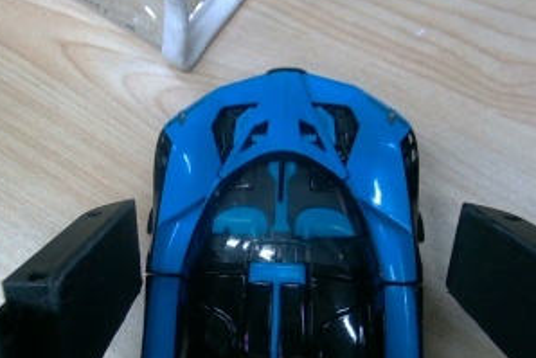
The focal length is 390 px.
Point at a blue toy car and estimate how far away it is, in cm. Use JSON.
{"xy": [283, 317], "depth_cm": 7.0}
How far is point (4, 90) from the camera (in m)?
0.143
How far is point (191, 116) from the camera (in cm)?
10.5
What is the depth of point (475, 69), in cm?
12.6
